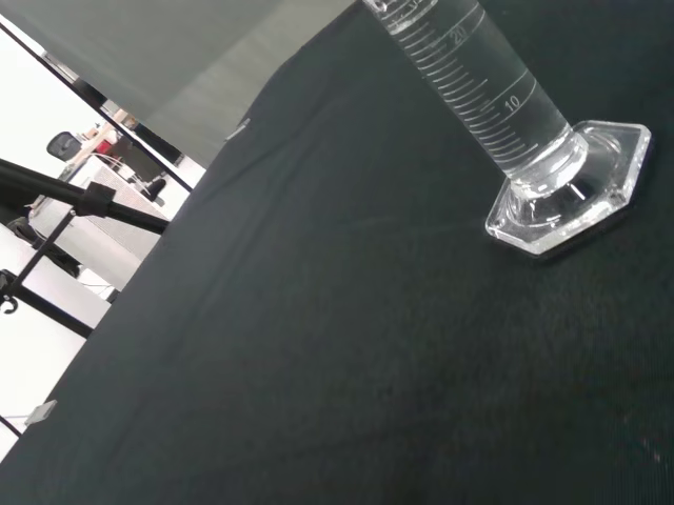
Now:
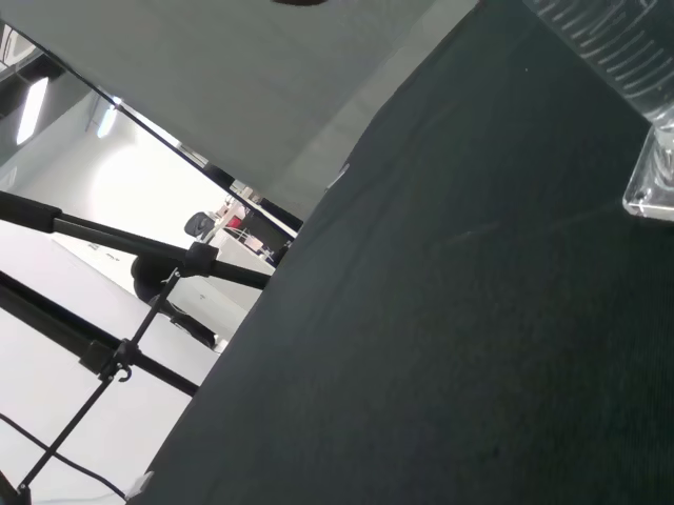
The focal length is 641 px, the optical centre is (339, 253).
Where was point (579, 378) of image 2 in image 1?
[447, 344]
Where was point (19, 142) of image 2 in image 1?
out of view
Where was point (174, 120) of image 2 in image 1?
[49, 34]
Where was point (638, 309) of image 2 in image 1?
[487, 302]
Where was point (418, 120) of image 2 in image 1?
[323, 94]
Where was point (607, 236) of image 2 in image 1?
[473, 245]
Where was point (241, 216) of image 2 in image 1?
[112, 140]
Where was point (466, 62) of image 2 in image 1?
[369, 47]
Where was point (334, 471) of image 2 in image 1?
[258, 402]
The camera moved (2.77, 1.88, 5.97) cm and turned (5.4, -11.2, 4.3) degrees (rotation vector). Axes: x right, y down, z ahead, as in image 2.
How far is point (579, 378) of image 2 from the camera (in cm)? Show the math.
Match in image 1: (447, 344)
Lens distortion: small
Without the rotation = (447, 344) rotated by (-5.4, 11.2, -4.3) degrees = (595, 400)
Shift in y = 400 − 378 = 22 px
Pixels from centre = 400 − 253 = 147 px
Depth = (focal length × move down − pixels from centre × move ahead) / shift = (641 × 1.88 − 147 × 5.97) / 22 = (1205.08 − 877.59) / 22 = 327.49 / 22 = 14.9 cm
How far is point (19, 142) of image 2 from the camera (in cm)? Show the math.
Match in image 1: out of view, so can't triangulate
Estimated depth ≈ 656.6 cm
